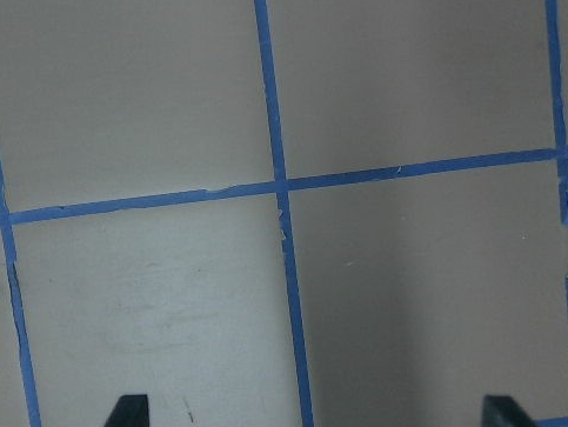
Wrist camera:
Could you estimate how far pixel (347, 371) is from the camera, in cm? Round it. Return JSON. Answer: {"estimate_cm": 48}
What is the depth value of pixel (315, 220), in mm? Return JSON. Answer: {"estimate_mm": 473}
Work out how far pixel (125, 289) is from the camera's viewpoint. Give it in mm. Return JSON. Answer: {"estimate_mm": 473}
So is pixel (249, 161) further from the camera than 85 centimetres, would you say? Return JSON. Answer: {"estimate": false}
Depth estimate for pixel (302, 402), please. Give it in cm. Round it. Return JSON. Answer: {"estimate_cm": 49}
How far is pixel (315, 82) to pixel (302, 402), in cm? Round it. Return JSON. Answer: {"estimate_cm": 28}
